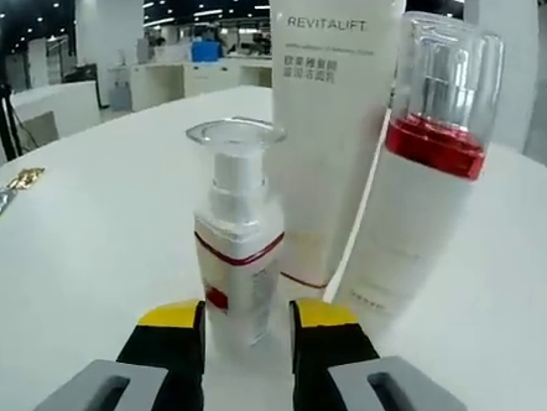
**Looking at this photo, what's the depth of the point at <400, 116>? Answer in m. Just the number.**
0.076

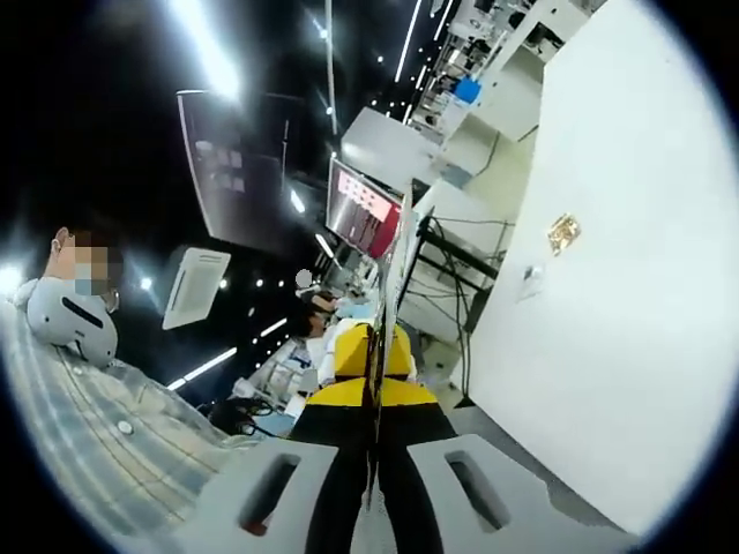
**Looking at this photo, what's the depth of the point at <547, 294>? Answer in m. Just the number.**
0.281

